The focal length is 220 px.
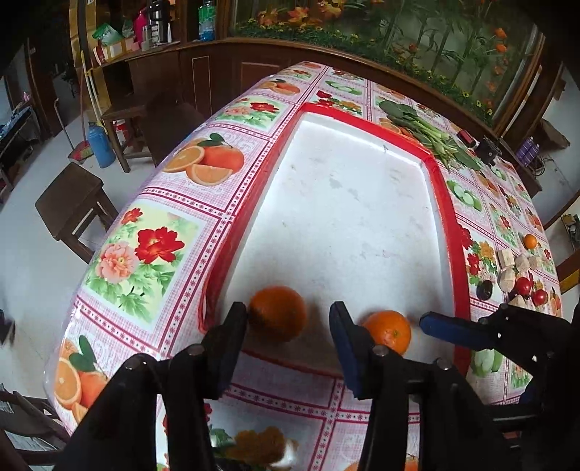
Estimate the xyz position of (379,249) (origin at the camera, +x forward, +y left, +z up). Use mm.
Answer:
(188, -83, 1)

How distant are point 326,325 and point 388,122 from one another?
1.268 feet

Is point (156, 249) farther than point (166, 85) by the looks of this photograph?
No

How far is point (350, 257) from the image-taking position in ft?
0.587

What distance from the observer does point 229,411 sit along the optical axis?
0.367 feet

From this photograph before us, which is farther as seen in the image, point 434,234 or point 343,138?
point 343,138

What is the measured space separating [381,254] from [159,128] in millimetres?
975

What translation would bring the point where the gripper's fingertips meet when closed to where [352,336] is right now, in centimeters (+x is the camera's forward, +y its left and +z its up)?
(-4.0, -2.9, -0.4)

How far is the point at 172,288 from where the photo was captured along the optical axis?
0.144m

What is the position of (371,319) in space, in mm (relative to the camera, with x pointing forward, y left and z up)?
(134, -56, -46)

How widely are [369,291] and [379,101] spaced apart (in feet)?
1.479

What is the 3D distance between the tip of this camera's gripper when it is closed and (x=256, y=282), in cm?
3.6

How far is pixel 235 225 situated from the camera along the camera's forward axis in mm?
147

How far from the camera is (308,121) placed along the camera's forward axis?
275 mm

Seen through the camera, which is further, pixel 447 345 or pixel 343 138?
pixel 343 138

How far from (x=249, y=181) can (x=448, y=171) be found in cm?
33.6

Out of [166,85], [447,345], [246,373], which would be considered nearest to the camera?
[246,373]

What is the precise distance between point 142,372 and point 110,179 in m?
1.615

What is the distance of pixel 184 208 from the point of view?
0.571 feet

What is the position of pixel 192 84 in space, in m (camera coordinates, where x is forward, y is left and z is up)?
(0.967, 0.565, 0.984)

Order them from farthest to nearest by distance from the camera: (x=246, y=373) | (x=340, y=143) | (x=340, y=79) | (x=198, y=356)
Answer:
1. (x=340, y=79)
2. (x=340, y=143)
3. (x=246, y=373)
4. (x=198, y=356)

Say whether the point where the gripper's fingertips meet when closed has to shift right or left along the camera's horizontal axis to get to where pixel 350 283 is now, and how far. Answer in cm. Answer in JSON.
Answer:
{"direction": "right", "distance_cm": 5.0}

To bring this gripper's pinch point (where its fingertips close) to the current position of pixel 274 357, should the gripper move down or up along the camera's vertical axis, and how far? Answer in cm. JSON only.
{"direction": "down", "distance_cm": 3.6}

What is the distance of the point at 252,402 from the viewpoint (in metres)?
0.118

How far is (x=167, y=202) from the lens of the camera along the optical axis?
17.3 cm

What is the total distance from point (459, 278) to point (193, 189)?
0.859 ft

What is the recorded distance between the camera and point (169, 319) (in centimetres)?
13.4
